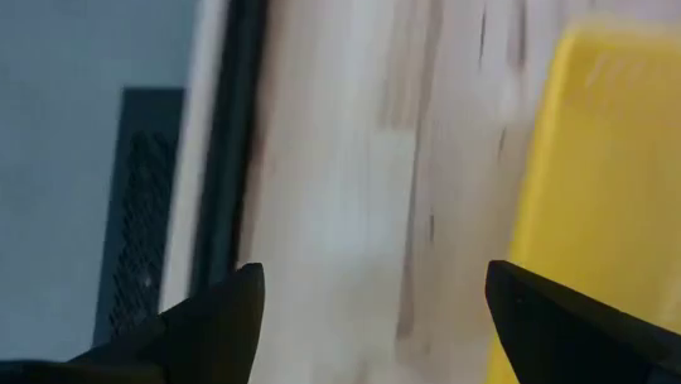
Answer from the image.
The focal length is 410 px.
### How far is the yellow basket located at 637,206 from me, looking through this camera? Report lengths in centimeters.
About 20 cm.

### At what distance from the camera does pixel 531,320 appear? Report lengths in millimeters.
About 85 mm.

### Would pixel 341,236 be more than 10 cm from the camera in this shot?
Yes.

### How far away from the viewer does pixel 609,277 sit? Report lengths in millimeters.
About 202 mm.

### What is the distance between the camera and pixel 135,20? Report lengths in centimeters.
About 125 cm.

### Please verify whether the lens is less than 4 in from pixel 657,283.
No.

